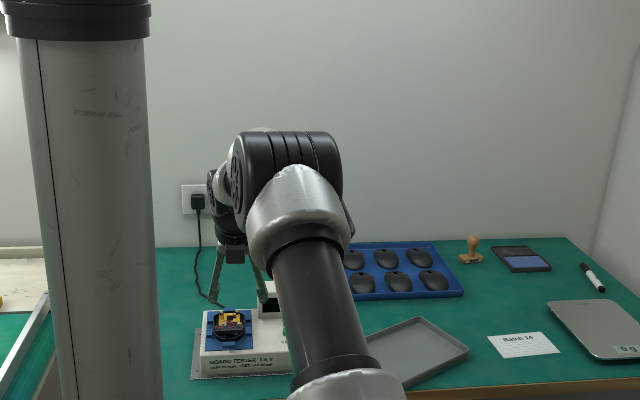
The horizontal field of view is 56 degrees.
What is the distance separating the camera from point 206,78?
4.846 ft

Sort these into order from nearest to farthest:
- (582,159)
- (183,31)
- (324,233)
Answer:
(324,233) < (183,31) < (582,159)

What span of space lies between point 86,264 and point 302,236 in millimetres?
264

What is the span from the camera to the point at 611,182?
5.653 ft

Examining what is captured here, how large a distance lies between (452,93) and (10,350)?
3.870 ft

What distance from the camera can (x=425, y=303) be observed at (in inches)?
55.03

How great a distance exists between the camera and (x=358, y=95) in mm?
1544

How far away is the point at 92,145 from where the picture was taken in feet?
0.836

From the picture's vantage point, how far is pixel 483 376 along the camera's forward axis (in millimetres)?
1153

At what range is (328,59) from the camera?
1.500 meters

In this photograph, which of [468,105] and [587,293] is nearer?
[587,293]

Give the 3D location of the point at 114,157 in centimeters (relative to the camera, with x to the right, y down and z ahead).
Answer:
(-9.0, -1.9, 26.1)

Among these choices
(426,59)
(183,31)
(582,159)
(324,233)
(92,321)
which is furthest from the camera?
(582,159)

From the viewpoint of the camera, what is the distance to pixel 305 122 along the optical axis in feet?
5.090

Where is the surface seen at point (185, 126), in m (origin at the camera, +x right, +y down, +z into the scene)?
(-0.340, -0.186, 1.513)

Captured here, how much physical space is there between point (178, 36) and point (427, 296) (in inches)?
33.73

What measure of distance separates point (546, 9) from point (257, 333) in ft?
3.558

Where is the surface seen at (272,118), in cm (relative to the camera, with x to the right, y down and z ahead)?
(-12.2, -20.9, 153.6)

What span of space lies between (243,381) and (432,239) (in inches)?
31.66

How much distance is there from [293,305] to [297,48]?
1092 mm

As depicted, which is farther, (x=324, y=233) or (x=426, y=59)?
(x=426, y=59)

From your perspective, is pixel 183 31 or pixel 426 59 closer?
pixel 183 31

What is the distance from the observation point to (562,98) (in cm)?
162.3
